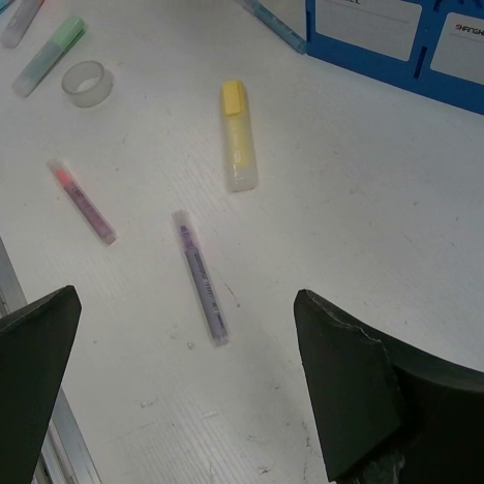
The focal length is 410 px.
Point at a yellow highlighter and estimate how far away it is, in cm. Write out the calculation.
Location: (238, 150)
Edges: (224, 137), (252, 133)
Apparent size = √((252 - 224)² + (137 - 133)²) = 28 px
True size ≈ 2.5 cm
Distance = focal length · true size / apparent size = 410 · 2.5 / 28 = 36.6 cm
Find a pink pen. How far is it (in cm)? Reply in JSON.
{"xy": [83, 201], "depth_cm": 38.3}
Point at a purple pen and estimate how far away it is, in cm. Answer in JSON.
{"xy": [201, 277], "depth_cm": 32.5}
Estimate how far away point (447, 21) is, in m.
0.281
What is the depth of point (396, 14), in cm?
30.1
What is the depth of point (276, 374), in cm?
28.9
